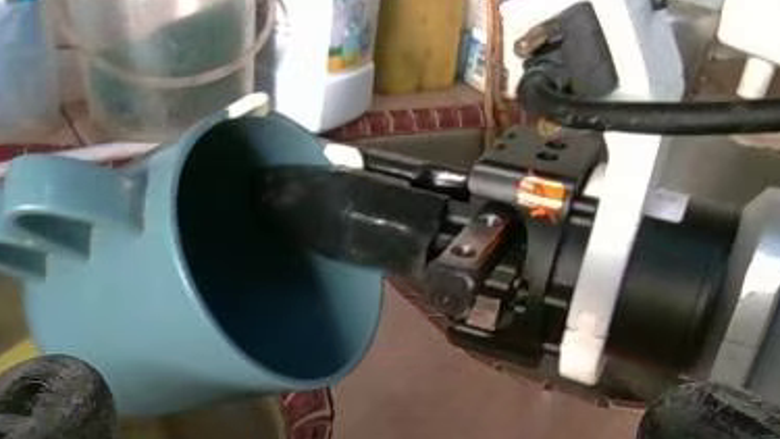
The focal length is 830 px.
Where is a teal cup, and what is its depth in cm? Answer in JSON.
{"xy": [152, 265], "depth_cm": 19.5}
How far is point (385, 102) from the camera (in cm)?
62.6
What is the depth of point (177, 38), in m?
0.46
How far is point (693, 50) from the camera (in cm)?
70.5
